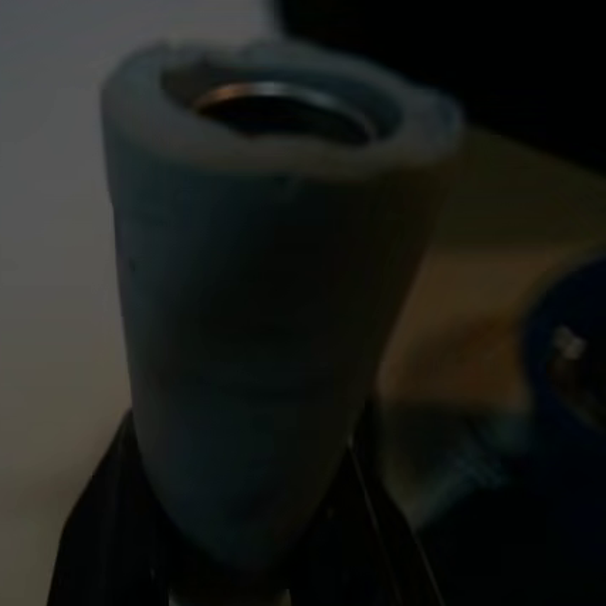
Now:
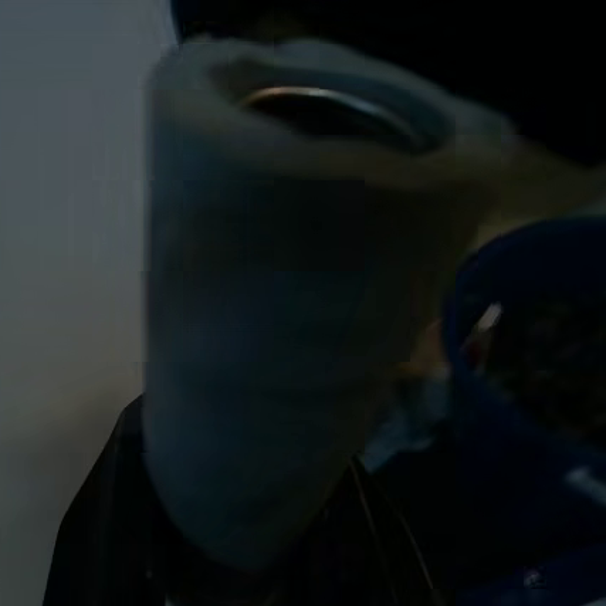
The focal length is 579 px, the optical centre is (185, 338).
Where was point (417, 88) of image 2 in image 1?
on the gripper
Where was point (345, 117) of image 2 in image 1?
on the gripper
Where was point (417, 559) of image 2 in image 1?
on the gripper
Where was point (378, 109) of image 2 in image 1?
on the gripper
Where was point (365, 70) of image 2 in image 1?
on the gripper
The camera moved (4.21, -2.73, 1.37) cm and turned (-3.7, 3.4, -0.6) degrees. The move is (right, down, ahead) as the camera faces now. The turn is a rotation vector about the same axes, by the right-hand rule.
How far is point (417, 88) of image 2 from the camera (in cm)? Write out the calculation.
Match in image 1: it moves with the camera, so can't triangulate
Depth by eye ≈ 6.7 cm
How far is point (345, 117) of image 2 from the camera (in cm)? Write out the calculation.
Match in image 1: it moves with the camera, so can't triangulate
Depth by eye ≈ 6.5 cm
